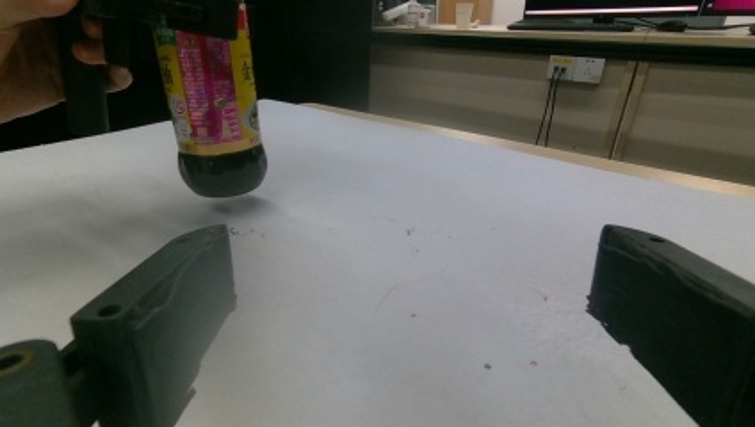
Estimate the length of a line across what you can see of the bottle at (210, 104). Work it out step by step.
Real size ≈ 5.7 cm
Edge pixels: (171, 112), (255, 96)
Apparent size = √((255 − 171)² + (112 − 96)²) = 86 px
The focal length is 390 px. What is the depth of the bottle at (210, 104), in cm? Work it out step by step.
Depth = focal length × real size ÷ apparent size = 390 × 5.7 ÷ 86 = 25.8 cm
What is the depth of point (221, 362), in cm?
18.1
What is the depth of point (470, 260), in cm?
25.3
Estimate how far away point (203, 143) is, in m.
0.271
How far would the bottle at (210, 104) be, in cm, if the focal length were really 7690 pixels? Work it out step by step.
Depth = focal length × real size ÷ apparent size = 7690 × 5.7 ÷ 86 = 509.7 cm
